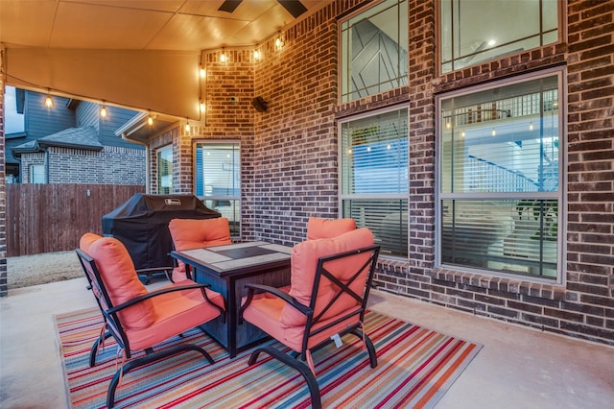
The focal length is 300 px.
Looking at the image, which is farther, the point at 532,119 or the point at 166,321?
the point at 532,119

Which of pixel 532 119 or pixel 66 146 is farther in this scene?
pixel 66 146

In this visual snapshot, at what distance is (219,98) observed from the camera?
5.68 metres

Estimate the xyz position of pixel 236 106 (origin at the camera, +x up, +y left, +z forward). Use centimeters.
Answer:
(185, 132, 572)

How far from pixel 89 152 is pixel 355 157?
9126 millimetres

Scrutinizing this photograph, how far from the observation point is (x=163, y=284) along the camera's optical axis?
14.4ft

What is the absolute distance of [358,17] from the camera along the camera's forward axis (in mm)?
4309

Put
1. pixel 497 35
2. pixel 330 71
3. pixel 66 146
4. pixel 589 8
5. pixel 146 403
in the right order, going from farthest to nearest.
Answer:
pixel 66 146 → pixel 330 71 → pixel 497 35 → pixel 589 8 → pixel 146 403

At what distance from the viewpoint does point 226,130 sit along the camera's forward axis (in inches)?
224

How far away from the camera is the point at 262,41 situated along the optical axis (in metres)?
5.48

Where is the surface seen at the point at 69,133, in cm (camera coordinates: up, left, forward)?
(230, 773, 991)

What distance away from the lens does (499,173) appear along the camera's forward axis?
124 inches

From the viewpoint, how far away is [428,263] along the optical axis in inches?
139

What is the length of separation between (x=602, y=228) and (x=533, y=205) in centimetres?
53

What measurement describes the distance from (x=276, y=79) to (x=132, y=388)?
188 inches

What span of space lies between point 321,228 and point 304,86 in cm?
252

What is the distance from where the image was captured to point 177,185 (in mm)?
5922

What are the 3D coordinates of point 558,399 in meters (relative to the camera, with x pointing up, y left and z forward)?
(-1.21, -1.55, 1.88)

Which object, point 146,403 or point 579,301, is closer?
point 146,403

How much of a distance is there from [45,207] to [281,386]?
25.6ft

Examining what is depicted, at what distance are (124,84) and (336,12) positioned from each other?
343cm

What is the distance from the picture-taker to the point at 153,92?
5.14 metres

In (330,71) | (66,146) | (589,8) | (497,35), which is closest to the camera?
(589,8)
